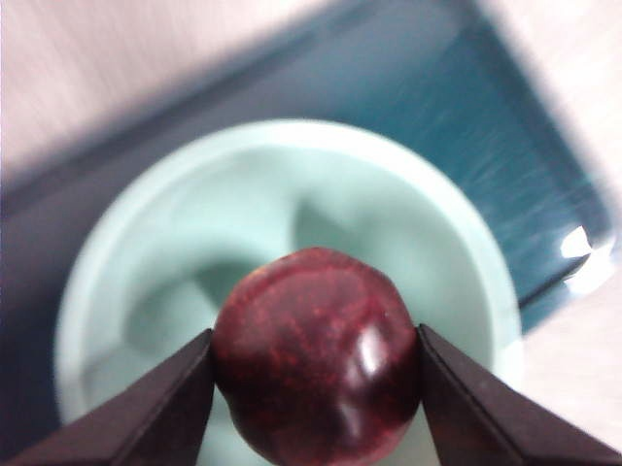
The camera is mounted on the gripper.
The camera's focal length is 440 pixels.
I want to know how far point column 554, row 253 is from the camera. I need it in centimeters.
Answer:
19.2
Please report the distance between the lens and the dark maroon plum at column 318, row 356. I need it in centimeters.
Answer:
10.3
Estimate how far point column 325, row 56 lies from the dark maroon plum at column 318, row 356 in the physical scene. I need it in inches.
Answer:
5.3
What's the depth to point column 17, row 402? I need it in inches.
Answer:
6.1
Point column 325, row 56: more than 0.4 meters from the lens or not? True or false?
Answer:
False
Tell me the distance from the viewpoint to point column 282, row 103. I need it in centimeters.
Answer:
18.4
